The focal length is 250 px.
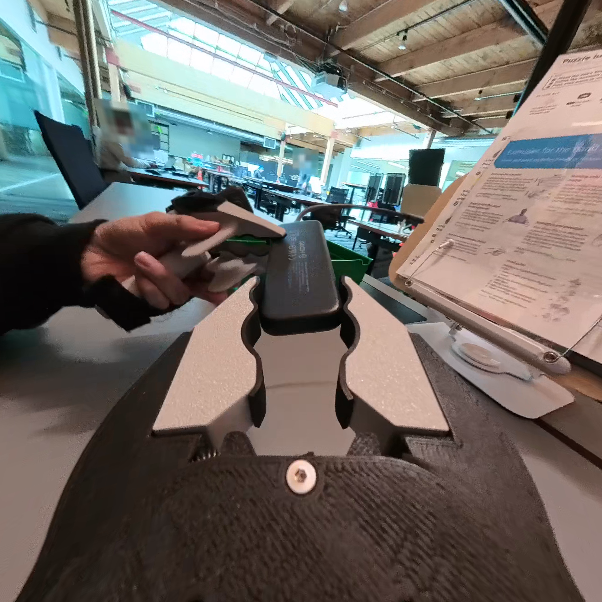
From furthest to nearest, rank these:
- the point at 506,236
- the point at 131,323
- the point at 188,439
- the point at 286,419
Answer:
the point at 506,236
the point at 286,419
the point at 131,323
the point at 188,439

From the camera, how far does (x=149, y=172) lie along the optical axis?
2619 millimetres

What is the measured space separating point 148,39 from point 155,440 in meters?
7.441

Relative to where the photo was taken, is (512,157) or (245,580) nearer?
(245,580)

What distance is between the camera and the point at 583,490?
0.811 ft

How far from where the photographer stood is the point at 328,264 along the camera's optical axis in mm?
146

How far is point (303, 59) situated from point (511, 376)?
20.192 ft

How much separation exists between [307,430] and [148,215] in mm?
243

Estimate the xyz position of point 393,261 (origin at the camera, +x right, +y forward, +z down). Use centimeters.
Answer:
(17.1, 46.9, -7.3)

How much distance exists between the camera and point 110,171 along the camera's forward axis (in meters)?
2.530

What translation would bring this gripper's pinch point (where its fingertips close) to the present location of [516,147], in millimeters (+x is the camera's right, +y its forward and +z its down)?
(334, 238, -223)

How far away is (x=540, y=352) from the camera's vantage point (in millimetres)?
268

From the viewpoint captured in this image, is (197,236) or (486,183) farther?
(486,183)

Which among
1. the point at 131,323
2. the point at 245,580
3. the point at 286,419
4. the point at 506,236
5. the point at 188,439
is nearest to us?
the point at 245,580

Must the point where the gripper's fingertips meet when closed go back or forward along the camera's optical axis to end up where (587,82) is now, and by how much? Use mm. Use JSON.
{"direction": "forward", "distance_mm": 215}

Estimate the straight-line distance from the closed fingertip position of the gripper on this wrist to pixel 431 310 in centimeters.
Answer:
57.0

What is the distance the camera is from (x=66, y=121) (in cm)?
493.7

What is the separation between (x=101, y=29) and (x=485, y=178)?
7.009m

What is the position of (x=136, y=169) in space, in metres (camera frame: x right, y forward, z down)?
(-1.759, 2.697, -1.408)

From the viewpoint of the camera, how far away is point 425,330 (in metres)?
0.506

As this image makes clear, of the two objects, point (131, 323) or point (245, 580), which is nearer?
point (245, 580)

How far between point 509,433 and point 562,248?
230 millimetres

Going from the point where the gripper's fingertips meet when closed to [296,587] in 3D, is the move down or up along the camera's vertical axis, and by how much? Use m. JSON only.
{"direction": "down", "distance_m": 0.057}

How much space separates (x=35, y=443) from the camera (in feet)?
0.635

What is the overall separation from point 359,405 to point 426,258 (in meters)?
0.397

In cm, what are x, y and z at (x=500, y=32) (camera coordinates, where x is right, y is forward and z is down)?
(276.8, 350.3, -372.0)

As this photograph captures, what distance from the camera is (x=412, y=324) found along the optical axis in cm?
51.3
